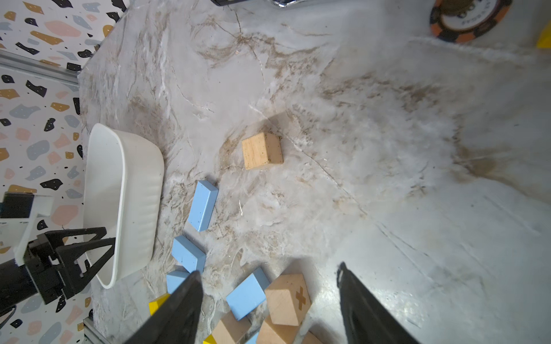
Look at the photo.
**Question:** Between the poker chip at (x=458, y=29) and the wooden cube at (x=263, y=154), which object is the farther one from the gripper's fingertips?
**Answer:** poker chip

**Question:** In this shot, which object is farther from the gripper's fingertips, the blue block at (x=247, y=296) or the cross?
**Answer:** blue block

